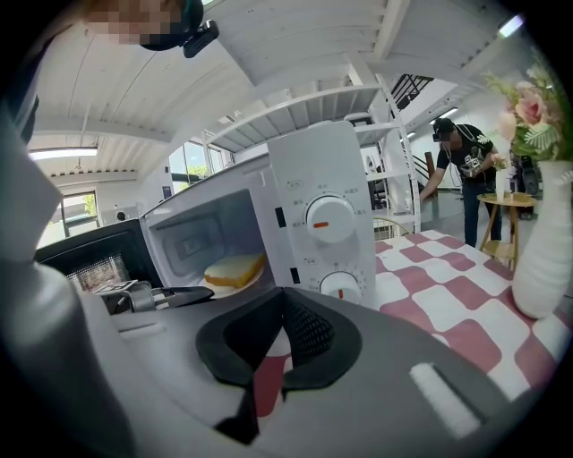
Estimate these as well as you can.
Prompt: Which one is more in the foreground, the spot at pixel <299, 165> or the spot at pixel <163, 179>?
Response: The spot at pixel <299, 165>.

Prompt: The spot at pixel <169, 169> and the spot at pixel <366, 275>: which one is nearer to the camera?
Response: The spot at pixel <366, 275>.

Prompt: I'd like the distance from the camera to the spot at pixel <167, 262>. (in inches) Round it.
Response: 10 in.

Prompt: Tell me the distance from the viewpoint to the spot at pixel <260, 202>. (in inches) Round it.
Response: 6 in.

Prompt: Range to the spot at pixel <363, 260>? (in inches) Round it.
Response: 4 in.

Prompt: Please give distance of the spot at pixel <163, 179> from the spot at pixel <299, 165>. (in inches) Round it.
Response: 206 in.

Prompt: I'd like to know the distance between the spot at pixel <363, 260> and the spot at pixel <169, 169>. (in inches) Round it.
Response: 219 in.

